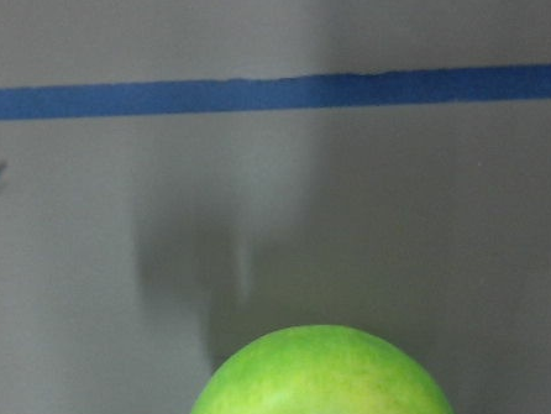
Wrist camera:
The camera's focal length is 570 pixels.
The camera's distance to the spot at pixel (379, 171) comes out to 175 millimeters.
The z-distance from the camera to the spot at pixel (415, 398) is 149 millimeters.
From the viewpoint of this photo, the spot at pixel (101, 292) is 189 millimeters away.
